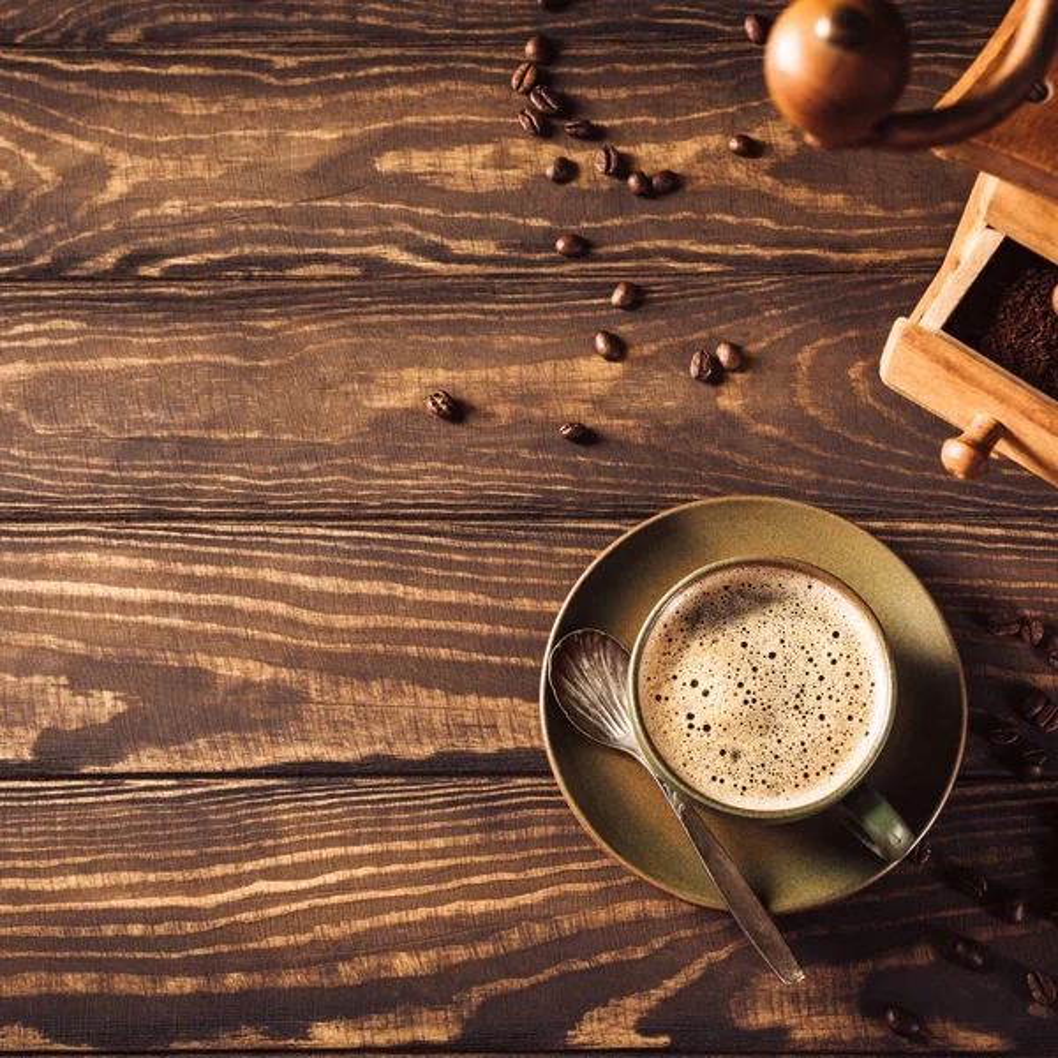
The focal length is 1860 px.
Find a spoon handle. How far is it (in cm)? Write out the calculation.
Location: (736, 891)
Edge pixels: (656, 776), (796, 983)
Span in pixels = √((796 - 656)² + (983 - 776)²) = 250 px
Physical span ≈ 8.1 cm
Depth = focal length × physical span / span in pixels = 1860 × 8.1 / 250 = 60.3 cm
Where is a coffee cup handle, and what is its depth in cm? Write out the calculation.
Location: (877, 822)
Edge pixels: (849, 794), (905, 854)
Span in pixels = √((905 - 849)² + (854 - 794)²) = 82 px
Physical span ≈ 2.6 cm
Depth = focal length × physical span / span in pixels = 1860 × 2.6 / 82 = 59.0 cm
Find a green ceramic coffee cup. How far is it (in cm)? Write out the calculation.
Location: (854, 787)
Edge pixels: (681, 582), (903, 854)
Span in pixels = √((903 - 681)² + (854 - 582)²) = 351 px
Physical span ≈ 11.2 cm
Depth = focal length × physical span / span in pixels = 1860 × 11.2 / 351 = 59.4 cm
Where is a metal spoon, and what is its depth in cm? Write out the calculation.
Location: (610, 723)
Edge pixels: (561, 639), (797, 981)
Span in pixels = √((797 - 561)² + (981 - 639)²) = 416 px
Physical span ≈ 13.8 cm
Depth = focal length × physical span / span in pixels = 1860 × 13.8 / 416 = 61.7 cm
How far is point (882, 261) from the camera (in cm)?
66.9
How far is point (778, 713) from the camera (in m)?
0.606
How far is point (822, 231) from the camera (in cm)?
67.0
